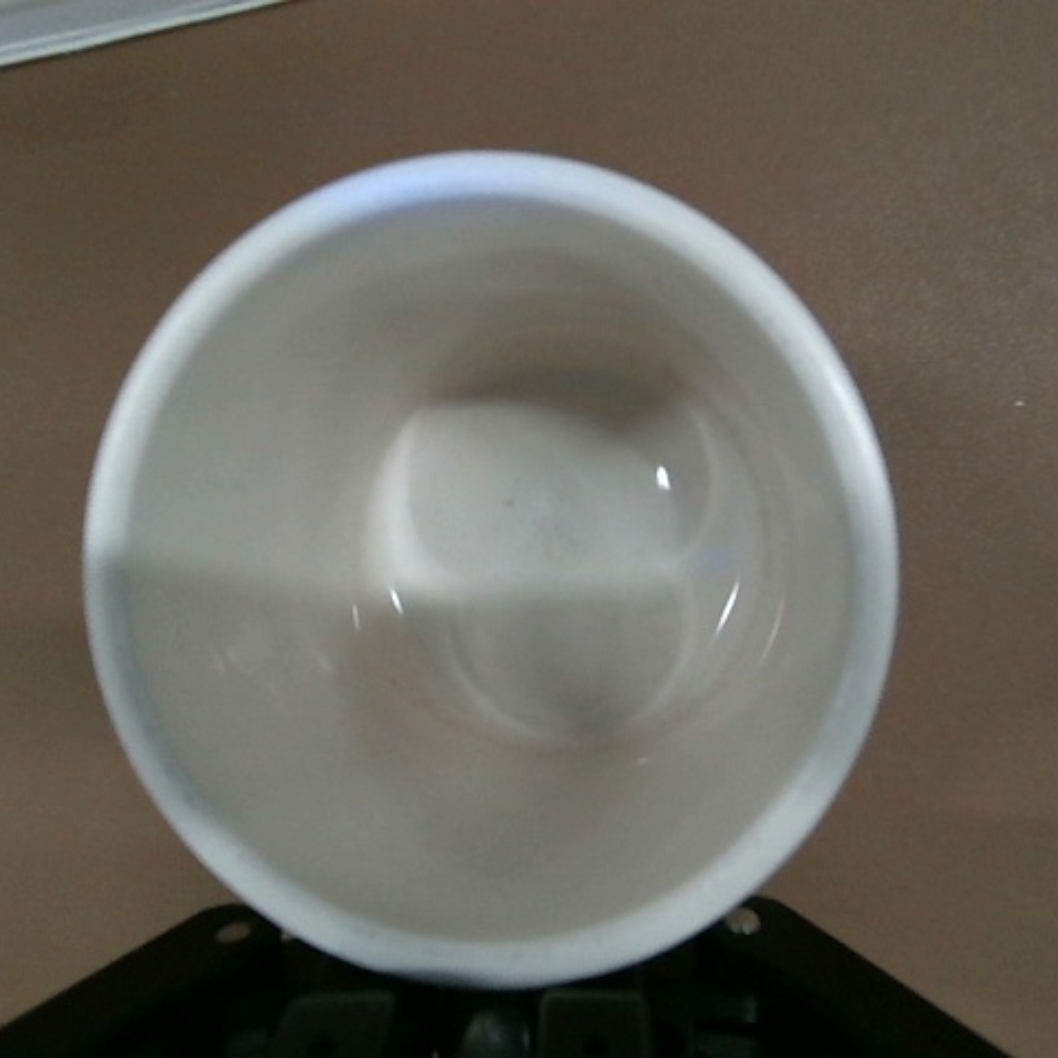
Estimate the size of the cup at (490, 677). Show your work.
True size ≈ 9.4 cm
Endpoints: (490, 153), (490, 986)
Size in pixels = 986 - 153 = 833 px
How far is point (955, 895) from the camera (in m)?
0.171
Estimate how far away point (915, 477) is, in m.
0.168
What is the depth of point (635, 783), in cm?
15.0
